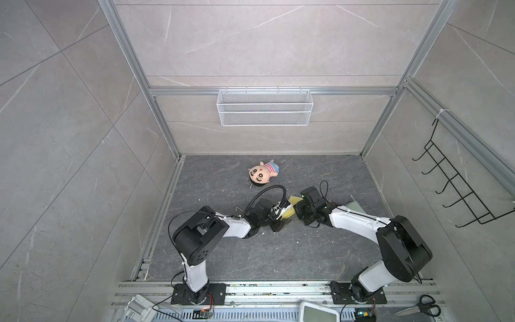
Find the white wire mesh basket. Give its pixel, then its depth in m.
(232, 111), 0.958 m
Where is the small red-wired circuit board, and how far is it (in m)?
(202, 313), 0.712 m
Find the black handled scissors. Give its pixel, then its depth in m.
(426, 303), 0.736 m
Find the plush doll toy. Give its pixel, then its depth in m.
(260, 175), 1.020 m
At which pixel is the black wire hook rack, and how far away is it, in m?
(481, 214), 0.603 m
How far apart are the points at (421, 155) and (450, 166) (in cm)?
12.9
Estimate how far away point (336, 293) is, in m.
0.746
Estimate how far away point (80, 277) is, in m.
0.610
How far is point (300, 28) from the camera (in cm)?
75.8
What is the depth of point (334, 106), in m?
1.026
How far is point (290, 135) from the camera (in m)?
1.176
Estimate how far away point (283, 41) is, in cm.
79.3
